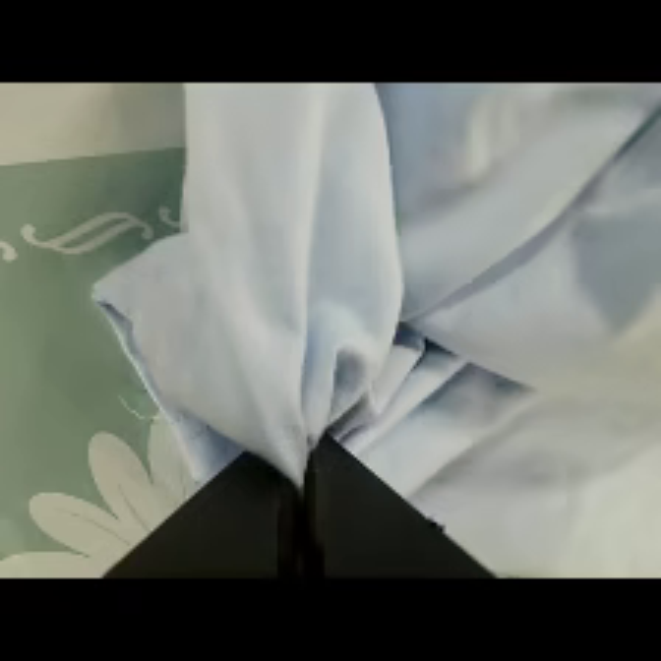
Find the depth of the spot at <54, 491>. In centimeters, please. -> 19.8
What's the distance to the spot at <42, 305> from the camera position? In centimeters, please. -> 18.5
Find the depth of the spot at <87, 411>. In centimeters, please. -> 19.7
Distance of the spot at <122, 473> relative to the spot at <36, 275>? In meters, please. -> 0.062
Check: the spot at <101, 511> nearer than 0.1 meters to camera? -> No
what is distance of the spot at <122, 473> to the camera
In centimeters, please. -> 20.5
